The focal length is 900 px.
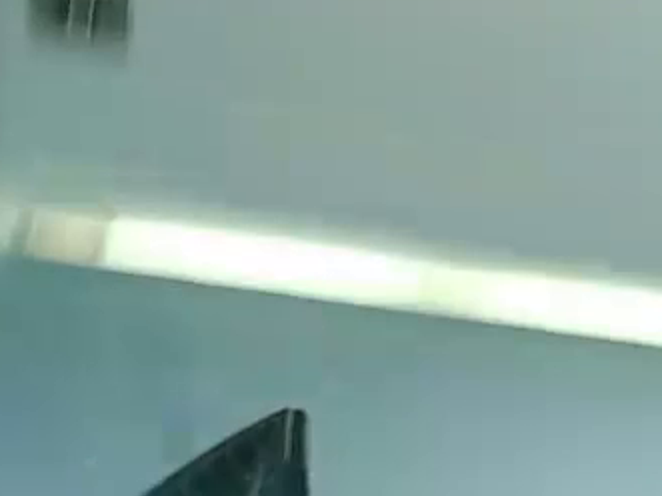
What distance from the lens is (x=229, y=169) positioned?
3.778 ft

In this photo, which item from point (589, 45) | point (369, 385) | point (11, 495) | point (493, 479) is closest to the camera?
point (11, 495)

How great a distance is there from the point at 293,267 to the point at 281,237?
0.140ft

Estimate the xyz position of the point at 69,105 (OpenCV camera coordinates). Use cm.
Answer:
(-32.4, -17.7, 114.6)

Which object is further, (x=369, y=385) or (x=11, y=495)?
(x=369, y=385)

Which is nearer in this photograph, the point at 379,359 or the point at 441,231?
the point at 379,359

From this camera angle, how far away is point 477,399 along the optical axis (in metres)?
0.973

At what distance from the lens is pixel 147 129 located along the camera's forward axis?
3.759 feet

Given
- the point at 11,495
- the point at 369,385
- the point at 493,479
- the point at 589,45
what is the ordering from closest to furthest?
the point at 11,495, the point at 493,479, the point at 369,385, the point at 589,45

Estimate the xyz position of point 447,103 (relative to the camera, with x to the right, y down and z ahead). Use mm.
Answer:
(143, -179, 1111)

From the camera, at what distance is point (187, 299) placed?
1140 mm

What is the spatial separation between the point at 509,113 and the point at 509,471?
46.7 cm

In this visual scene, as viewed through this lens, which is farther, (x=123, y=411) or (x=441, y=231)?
(x=441, y=231)

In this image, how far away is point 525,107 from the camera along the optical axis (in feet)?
3.627

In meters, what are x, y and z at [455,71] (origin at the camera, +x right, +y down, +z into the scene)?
(0.151, -0.216, 1.100)

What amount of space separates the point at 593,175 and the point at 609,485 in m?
0.432

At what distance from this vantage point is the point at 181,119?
3.738ft

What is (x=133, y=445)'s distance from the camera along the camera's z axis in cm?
79.9

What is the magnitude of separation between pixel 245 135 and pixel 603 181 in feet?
1.486

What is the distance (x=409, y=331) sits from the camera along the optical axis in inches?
44.65

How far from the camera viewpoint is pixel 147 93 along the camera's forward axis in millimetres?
1134

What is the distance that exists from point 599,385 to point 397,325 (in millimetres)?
261

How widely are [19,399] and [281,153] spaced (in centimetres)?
45.2
